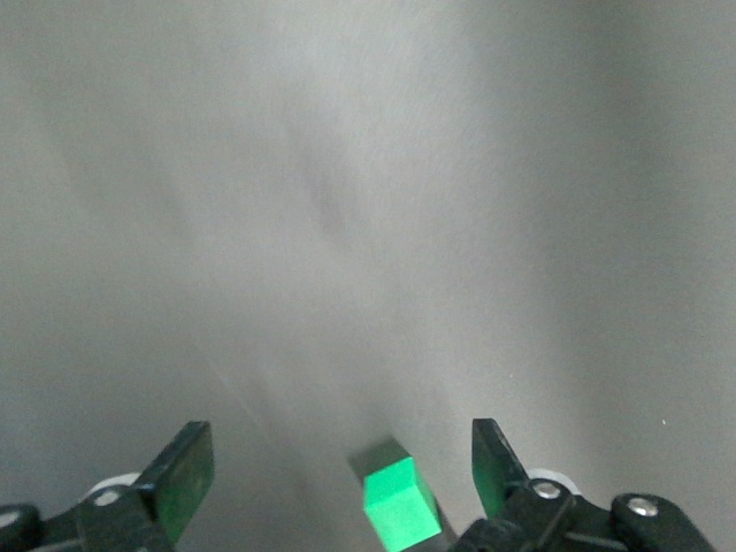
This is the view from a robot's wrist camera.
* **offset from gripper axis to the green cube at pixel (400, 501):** Right: 2.8 centimeters, down: 8.1 centimeters.
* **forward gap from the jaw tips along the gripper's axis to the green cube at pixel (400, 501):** 9.8 centimeters.
